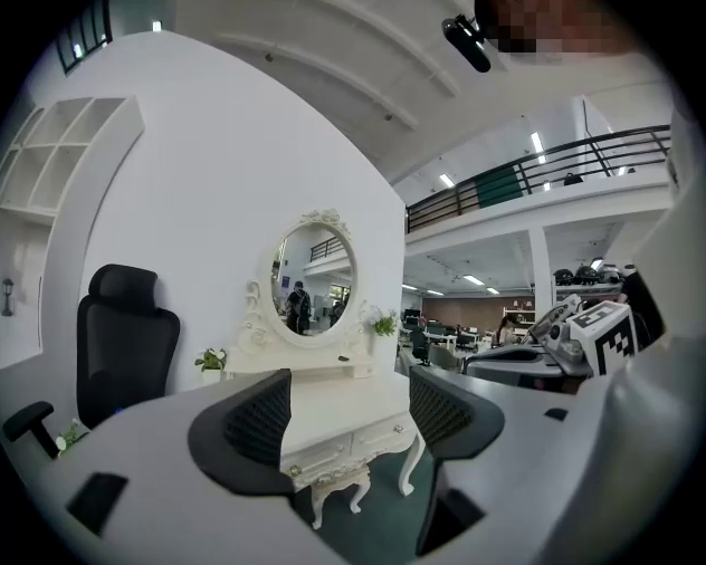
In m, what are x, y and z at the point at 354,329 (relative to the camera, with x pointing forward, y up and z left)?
(0.925, -0.267, -0.010)

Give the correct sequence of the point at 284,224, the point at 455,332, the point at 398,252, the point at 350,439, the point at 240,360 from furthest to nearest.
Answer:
the point at 455,332 > the point at 398,252 > the point at 284,224 > the point at 240,360 > the point at 350,439

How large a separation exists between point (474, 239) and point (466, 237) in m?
0.222

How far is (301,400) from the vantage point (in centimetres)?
51.8

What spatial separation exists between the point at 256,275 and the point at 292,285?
170 millimetres

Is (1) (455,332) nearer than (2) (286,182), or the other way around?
(2) (286,182)

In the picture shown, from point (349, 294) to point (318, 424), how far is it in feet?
2.196

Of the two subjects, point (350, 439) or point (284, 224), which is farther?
point (284, 224)

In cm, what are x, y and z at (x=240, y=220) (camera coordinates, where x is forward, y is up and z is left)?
(64.3, 27.7, 49.7)

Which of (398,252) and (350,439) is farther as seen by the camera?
(398,252)

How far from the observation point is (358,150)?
3.706 feet

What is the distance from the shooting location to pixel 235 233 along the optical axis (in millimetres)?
631

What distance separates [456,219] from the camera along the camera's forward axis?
2.743 m

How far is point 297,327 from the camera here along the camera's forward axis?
0.761m

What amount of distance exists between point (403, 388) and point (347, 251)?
787 mm

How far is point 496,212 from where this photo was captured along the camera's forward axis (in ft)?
6.991

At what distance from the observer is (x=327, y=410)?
48.6 centimetres

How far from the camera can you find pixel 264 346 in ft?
2.094

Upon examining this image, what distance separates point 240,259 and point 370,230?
778 millimetres

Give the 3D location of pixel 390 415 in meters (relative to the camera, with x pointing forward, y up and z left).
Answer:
(0.489, -0.466, -0.131)

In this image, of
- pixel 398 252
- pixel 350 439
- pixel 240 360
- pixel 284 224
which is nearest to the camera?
pixel 350 439

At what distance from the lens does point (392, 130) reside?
3.613 metres

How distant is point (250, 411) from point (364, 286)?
37.04 inches
